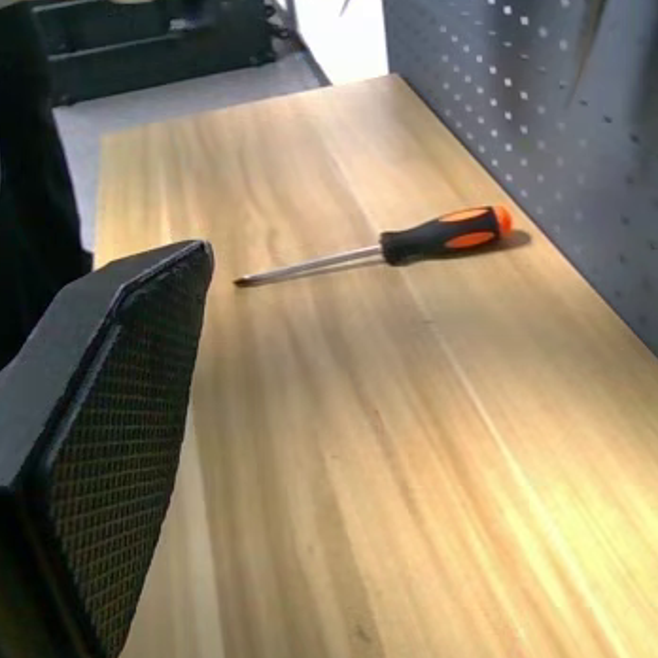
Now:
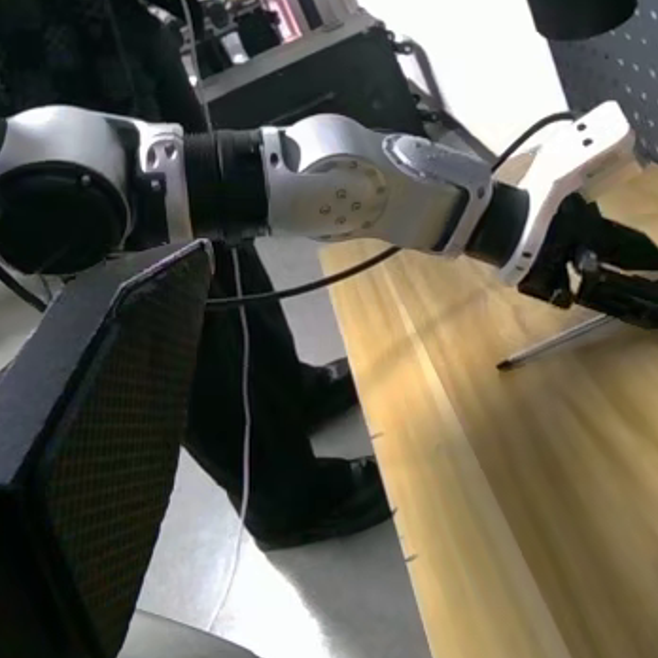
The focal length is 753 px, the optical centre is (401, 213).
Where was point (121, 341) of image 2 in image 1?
on the gripper
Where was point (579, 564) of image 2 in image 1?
[246, 471]
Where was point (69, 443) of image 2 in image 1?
on the gripper
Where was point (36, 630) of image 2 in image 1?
on the gripper
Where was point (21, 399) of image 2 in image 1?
on the gripper
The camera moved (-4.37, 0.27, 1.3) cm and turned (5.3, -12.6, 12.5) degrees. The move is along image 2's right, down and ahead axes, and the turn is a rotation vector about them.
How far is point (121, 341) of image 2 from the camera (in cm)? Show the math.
In image 1: it moves with the camera, so can't triangulate
Depth by eye ~ 7.2 cm
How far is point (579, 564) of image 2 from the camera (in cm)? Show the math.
In image 1: (246, 471)
Lens distortion: small
Corrected for the turn = (246, 471) rotated by (-5.3, 12.6, -12.5) degrees = (478, 558)
Shift in x = 478 - 579 = -101 px
Pixels from centre = 478 - 401 = 77 px
Depth = (focal length * move right - pixels from centre * move ahead) / shift = (753 * (-4.37) - 77 * 1.3) / (-101) = (-3290.61 - 100.1) / (-101) = -3390.71 / (-101) = 33.6 cm
